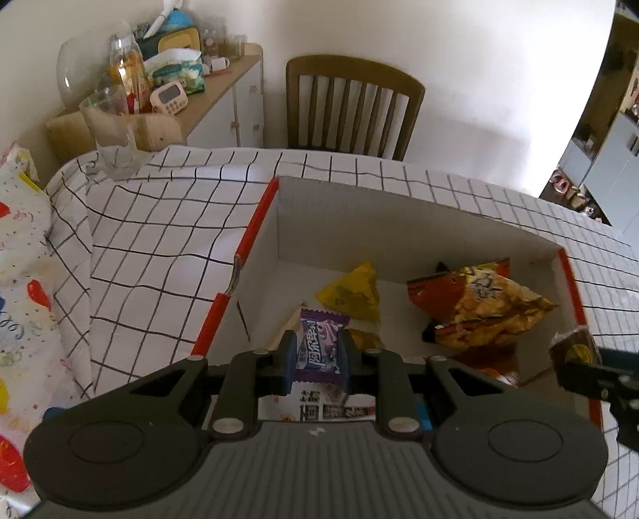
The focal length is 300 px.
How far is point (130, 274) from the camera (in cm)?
28.3
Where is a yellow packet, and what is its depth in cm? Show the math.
Position in the image: (354, 296)
Opposite edges: (341, 277), (368, 320)
Size in the image = √((368 − 341)² + (320 − 277)²) = 51 px
Physical size ≈ 4.6 cm
Distance from the camera = focal length × physical size / size in the image = 300 × 4.6 / 51 = 27.1 cm
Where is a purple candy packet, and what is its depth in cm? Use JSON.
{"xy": [316, 365], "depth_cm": 14.5}
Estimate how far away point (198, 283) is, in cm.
28.1
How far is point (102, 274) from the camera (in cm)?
28.0
